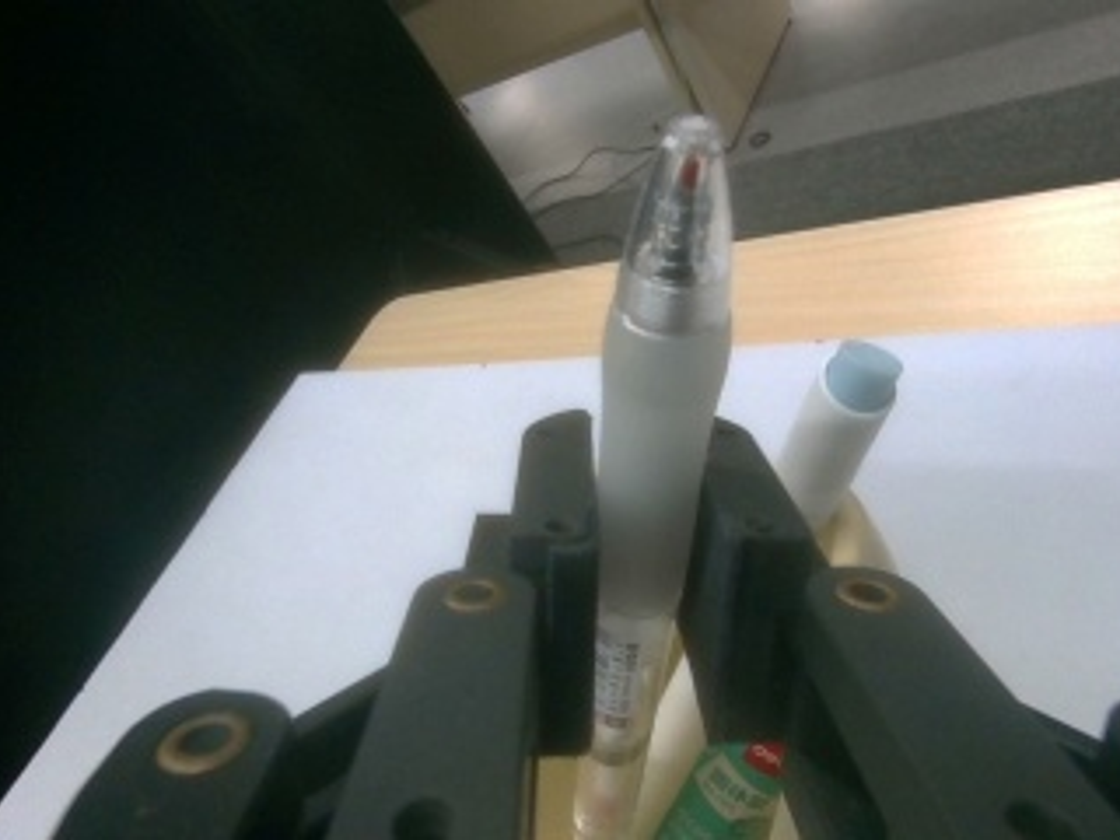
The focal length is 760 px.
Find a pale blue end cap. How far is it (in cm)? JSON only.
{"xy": [866, 369], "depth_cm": 11.9}
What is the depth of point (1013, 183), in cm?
123.4
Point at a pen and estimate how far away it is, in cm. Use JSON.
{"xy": [663, 365], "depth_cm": 7.3}
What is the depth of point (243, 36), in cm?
122.7
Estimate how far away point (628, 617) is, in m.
0.092
